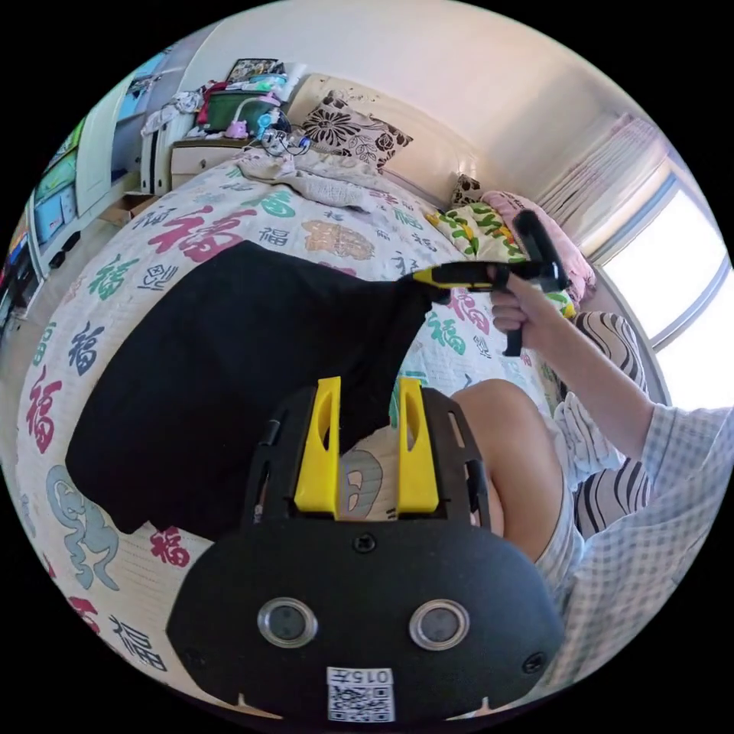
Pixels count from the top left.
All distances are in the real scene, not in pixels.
Going straight from the point at (218,225) to the point at (504,242) covers 133.9 cm.
The vector from the point at (400,217) to the point at (386,274) has a length of 56.4 cm.
The extra depth of the point at (412,210) over the point at (400,217) is 14.8 cm.
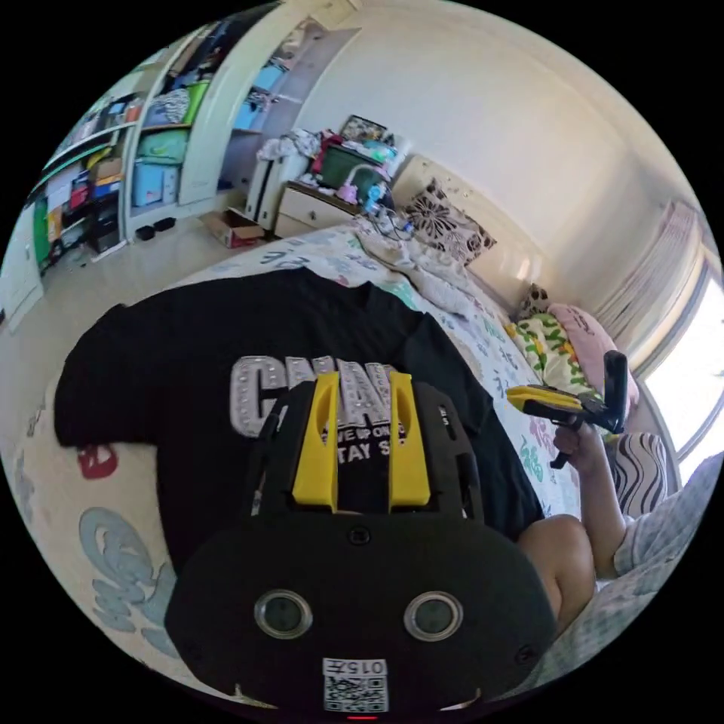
Going straight from the point at (223,355) to the point at (437,253) covers 137.4 cm.
The vector from the point at (506,255) to the point at (416,338) has a length of 180.8 cm.
The extra depth of the point at (437,253) over the point at (483,398) is 75.4 cm.
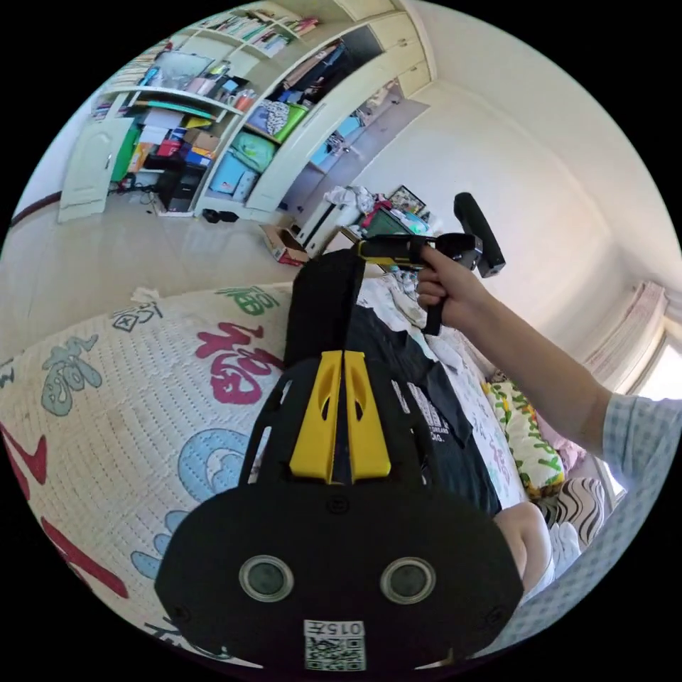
Going straight from the point at (488,217) to the point at (253,183) covers 250.8 cm.
The vector from the point at (207,426) to the point at (178,254) has a length of 136.6 cm.
The extra depth of the point at (488,217) over the point at (450,409) is 99.3 cm.
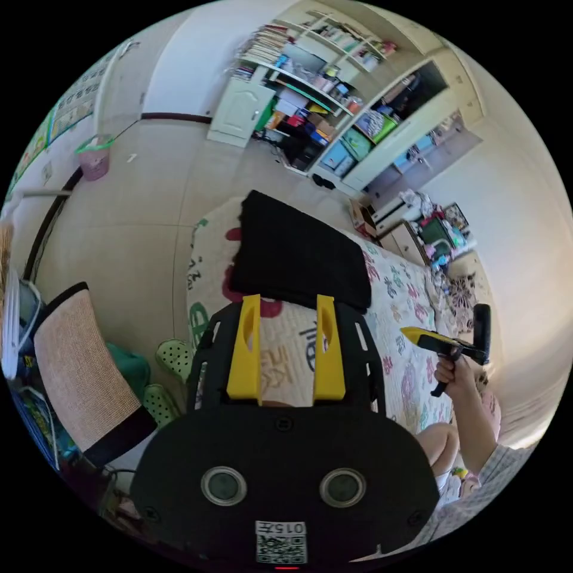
Going straight from the point at (180,202) to the point at (345,173) covers 220.2 cm.
The vector from the point at (392,393) to the point at (309,434) has a length of 39.9 cm.
The extra depth of the point at (422,253) over the point at (392,393) is 116.5 cm.
